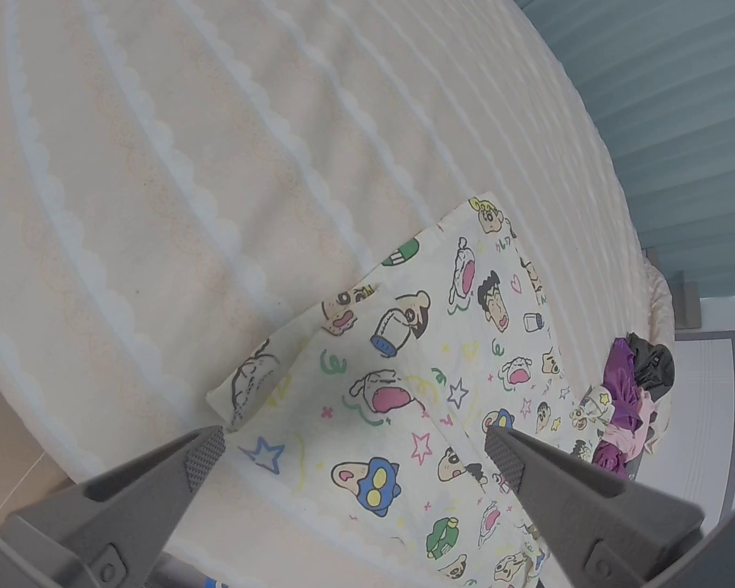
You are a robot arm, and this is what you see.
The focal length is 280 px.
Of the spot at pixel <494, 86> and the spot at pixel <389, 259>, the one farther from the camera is the spot at pixel <494, 86>.
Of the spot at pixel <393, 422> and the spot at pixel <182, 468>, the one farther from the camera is the spot at pixel <393, 422>.
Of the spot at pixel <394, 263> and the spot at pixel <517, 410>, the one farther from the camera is the spot at pixel <517, 410>.
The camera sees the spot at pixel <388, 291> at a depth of 210 mm.
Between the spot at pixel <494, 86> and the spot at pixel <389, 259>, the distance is 382 mm.
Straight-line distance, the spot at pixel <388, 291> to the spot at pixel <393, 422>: 98 mm.
